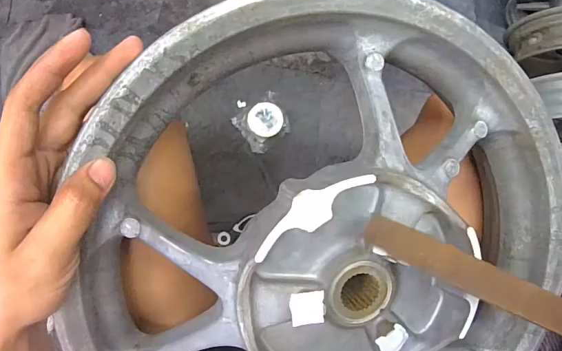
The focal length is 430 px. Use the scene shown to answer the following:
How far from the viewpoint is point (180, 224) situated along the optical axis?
35.1 cm

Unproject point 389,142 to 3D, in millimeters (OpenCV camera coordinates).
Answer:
(63, -19, 240)

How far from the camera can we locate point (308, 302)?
0.717 ft

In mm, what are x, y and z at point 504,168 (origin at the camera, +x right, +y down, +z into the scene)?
(171, -4, 293)

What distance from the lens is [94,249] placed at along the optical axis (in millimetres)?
227

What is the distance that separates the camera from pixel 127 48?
196 millimetres

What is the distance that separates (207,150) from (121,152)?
1.842ft

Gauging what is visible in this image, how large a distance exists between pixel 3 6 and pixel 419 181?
0.878 metres

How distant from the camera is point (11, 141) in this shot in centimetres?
16.1

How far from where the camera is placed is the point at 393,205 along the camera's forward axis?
0.234m

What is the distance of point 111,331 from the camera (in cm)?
23.9

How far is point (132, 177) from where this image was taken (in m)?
0.246

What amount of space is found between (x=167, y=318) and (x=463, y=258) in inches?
8.83

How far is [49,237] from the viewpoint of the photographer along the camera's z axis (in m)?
0.173

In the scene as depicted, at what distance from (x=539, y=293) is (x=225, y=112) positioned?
0.662m

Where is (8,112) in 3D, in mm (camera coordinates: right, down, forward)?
(-122, -27, 160)
